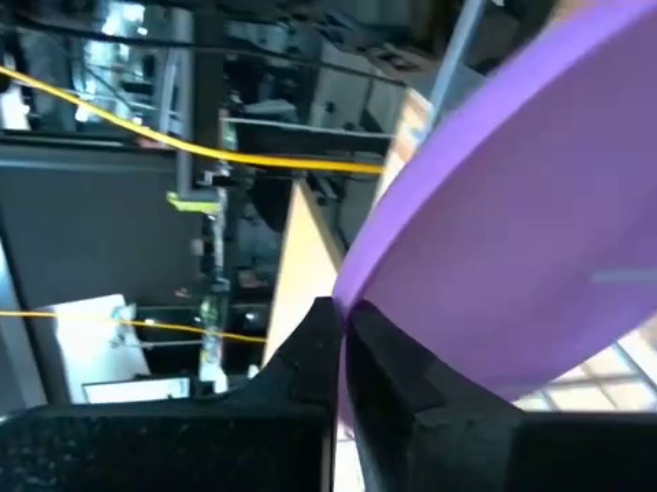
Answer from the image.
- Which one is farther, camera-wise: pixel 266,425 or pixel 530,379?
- Pixel 530,379.
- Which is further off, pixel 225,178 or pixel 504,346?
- Pixel 225,178.
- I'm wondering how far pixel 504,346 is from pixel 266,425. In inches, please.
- 5.7 inches.
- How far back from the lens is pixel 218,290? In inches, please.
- 79.7 inches.
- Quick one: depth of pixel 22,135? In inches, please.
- 28.2 inches.
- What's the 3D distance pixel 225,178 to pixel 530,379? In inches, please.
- 27.4 inches.
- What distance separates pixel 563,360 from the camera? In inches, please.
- 7.0 inches.
